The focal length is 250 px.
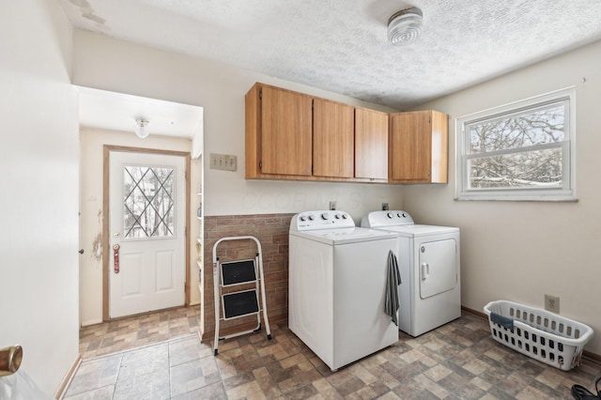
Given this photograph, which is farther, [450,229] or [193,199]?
[193,199]

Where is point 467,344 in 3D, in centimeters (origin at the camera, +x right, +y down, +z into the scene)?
(151, 130, 225)

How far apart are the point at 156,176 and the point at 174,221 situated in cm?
61

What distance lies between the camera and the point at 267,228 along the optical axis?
8.47ft

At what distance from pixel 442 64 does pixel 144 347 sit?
12.5ft

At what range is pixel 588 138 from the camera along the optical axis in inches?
80.9

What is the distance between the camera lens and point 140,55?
2.06 metres

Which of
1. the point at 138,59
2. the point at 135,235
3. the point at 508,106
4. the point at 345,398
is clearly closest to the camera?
the point at 345,398

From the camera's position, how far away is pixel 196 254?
3289 mm

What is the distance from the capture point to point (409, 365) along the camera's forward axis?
1.96 meters

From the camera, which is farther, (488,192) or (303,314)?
(488,192)

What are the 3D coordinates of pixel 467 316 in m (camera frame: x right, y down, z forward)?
(1.88, 1.32, 2.80)

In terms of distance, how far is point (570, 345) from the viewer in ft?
5.89

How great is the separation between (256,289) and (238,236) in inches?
22.2

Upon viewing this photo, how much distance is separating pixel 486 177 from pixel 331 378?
2.59 metres

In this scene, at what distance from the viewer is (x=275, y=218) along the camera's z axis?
2.63 metres

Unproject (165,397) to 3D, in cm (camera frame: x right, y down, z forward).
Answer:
(-89, 131, 165)

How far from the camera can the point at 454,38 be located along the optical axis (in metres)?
1.96

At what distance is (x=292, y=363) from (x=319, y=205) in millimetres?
1586

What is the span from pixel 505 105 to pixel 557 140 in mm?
561

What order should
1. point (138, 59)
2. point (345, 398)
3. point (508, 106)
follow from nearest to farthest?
point (345, 398), point (138, 59), point (508, 106)

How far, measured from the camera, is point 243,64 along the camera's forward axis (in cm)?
237

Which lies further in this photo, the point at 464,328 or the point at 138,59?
the point at 464,328
